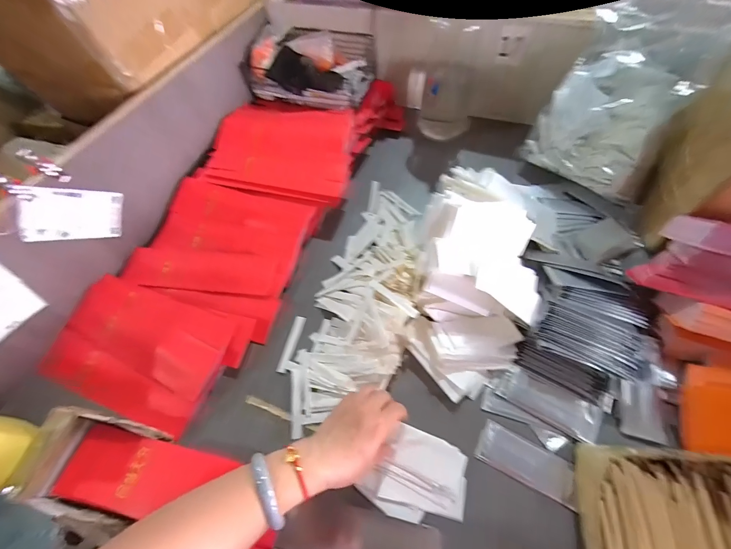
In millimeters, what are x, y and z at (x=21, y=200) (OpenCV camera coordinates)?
(-458, -98, 435)

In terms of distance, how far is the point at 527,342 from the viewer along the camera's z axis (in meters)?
0.456

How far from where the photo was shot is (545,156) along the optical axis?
0.636 meters

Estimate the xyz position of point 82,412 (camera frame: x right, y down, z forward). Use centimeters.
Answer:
(-36.9, 17.9, 42.6)

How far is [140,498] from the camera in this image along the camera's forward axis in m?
0.384

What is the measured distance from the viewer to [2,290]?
444mm

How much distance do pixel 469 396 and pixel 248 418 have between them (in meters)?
0.303

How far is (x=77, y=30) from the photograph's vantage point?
47.8cm

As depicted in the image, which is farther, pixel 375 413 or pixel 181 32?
pixel 181 32

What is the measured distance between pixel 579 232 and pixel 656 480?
363 millimetres

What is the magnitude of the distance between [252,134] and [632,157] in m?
0.687

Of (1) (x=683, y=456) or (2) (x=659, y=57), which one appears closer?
(1) (x=683, y=456)

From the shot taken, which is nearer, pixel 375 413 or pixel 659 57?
pixel 375 413

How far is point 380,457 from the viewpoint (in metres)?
0.405

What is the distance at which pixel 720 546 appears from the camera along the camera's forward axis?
0.300 meters

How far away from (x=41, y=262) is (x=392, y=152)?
645mm

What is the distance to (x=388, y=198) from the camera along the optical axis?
25.85 inches

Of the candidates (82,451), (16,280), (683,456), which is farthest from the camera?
(16,280)

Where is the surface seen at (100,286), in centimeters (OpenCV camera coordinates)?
(-45.2, 2.0, 55.6)

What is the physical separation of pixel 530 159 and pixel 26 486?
907mm

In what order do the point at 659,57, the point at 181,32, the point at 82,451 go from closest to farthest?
the point at 82,451
the point at 659,57
the point at 181,32

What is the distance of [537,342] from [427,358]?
144 millimetres

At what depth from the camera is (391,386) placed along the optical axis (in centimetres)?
45.7
